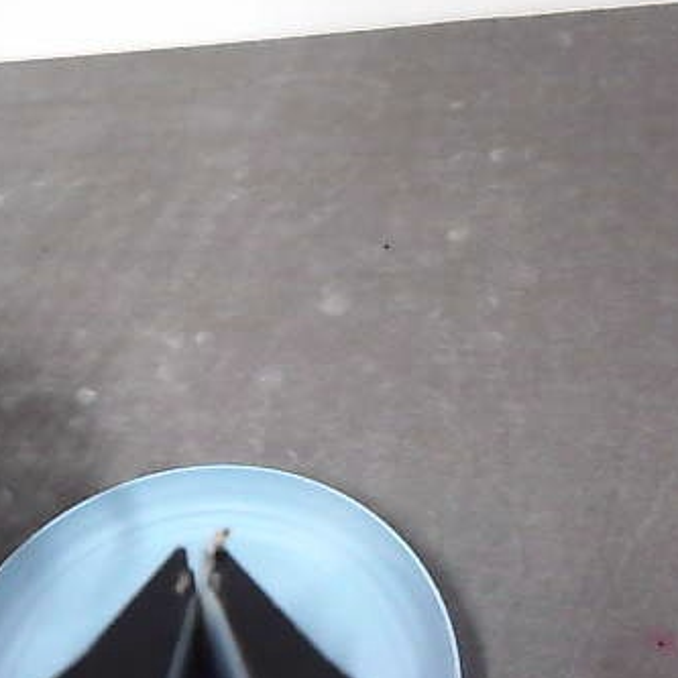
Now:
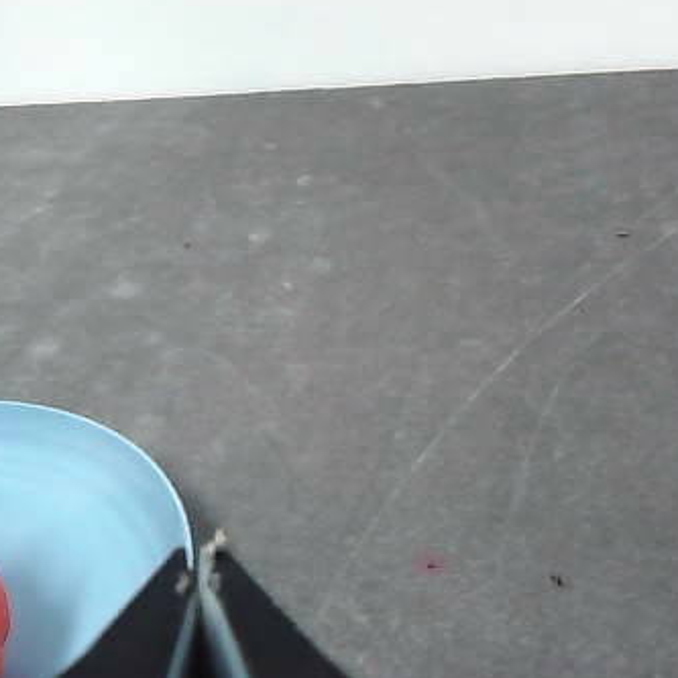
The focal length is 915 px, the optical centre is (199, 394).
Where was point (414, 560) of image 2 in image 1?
[645, 637]
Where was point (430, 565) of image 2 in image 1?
[660, 643]
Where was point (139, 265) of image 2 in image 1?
[343, 273]
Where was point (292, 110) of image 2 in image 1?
[473, 50]
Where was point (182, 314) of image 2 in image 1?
[394, 338]
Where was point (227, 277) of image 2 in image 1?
[432, 290]
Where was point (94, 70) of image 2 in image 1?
[262, 6]
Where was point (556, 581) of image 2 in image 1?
out of view
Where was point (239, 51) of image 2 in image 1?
out of view
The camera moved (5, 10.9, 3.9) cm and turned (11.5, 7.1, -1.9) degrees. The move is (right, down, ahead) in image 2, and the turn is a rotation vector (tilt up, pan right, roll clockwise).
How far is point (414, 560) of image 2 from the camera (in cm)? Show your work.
Match in image 1: (645, 637)
Lens distortion: small
Corrected for the turn = (645, 637) rotated by (-11.5, -7.1, 1.9) degrees = (529, 842)
Parallax in y = 842 − 560 = 282 px
Pixels from centre = 842 − 394 = 448 px
Depth = (focal length × move down − pixels from centre × move ahead) / parallax = (915 × 10.9 − 448 × 3.9) / 282 = (9973.5 − 1747.2) / 282 = 8226.3 / 282 = 29.2 cm
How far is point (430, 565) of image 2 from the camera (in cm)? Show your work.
Match in image 1: (660, 643)
Lens distortion: small
Corrected for the turn = (660, 643) rotated by (-11.5, -7.1, 1.9) degrees = (543, 849)
Parallax in y = 849 − 565 = 284 px
Pixels from centre = 849 − 394 = 455 px
Depth = (focal length × move down − pixels from centre × move ahead) / parallax = (915 × 10.9 − 455 × 3.9) / 284 = (9973.5 − 1774.5) / 284 = 8199 / 284 = 28.9 cm
